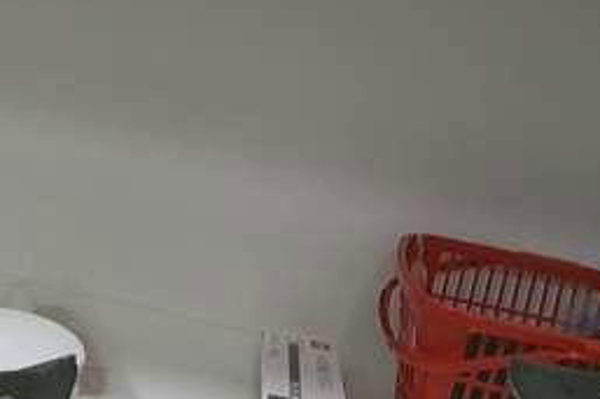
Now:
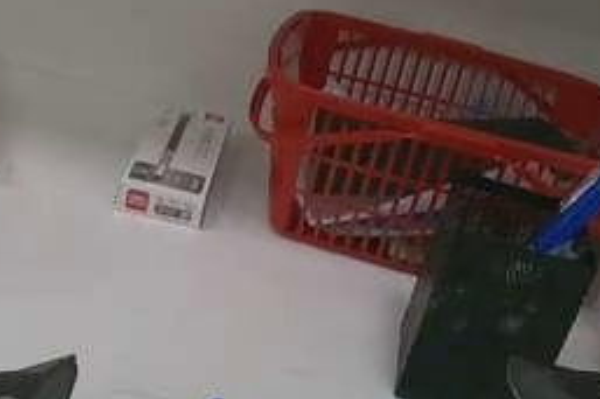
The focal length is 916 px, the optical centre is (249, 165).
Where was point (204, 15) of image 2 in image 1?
[299, 241]
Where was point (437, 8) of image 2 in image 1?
[533, 227]
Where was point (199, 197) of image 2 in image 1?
out of view
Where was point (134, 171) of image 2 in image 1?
out of view
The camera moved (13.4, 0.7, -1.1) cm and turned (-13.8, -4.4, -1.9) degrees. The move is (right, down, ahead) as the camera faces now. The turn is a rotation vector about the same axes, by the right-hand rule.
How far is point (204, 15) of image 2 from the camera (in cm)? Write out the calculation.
Same point in image 1: (299, 241)
Lens distortion: small
With the camera's turn undone = (299, 241) rotated by (13.8, 4.4, 1.9) degrees = (372, 22)
Disparity in x = 372 − 204 = 168 px
Pixels from centre = 372 − 249 = 123 px
Depth = (focal length × move right − pixels from centre × move ahead) / disparity = (916 × 13.4 − 123 × (-1.1)) / 168 = (12274.4 − (-135.3)) / 168 = 12409.7 / 168 = 73.9 cm
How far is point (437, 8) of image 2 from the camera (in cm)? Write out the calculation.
Same point in image 1: (533, 227)
Lens distortion: small
With the camera's turn undone = (533, 227) rotated by (13.8, 4.4, 1.9) degrees = (618, 14)
Disparity in x = 618 − 437 = 181 px
Pixels from centre = 618 − 249 = 369 px
Depth = (focal length × move right − pixels from centre × move ahead) / disparity = (916 × 13.4 − 369 × (-1.1)) / 181 = (12274.4 − (-405.9)) / 181 = 12680.3 / 181 = 70.1 cm
